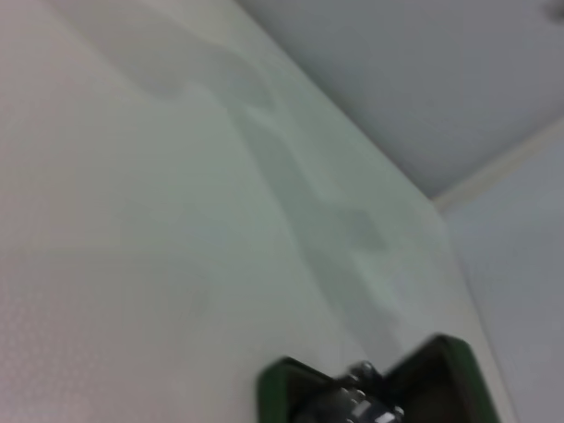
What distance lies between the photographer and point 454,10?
567mm

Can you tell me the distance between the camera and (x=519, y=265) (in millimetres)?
574

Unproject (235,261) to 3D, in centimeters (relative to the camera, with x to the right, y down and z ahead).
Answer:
(-2.5, 2.8, 30.6)

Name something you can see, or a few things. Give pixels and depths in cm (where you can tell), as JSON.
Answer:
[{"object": "glasses", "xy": [358, 410]}, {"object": "pale wall", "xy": [433, 82], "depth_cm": 61.7}]

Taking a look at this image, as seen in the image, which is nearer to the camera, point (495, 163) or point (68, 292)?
point (68, 292)

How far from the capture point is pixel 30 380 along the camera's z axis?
17.8cm

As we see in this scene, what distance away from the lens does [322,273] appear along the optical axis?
15.01 inches

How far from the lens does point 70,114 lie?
0.266 meters

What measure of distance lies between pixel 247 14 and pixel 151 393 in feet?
1.454

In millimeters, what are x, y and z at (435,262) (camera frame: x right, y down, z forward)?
(167, 56, 608)

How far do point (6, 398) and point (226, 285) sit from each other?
13.0cm

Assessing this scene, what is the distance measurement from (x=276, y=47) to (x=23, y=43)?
0.347 m

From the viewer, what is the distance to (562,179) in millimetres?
594

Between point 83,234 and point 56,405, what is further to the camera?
point 83,234

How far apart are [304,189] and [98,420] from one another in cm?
27.7

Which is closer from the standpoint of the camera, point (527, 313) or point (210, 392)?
point (210, 392)

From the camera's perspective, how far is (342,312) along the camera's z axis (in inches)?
14.61

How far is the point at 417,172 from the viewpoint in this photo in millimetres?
695
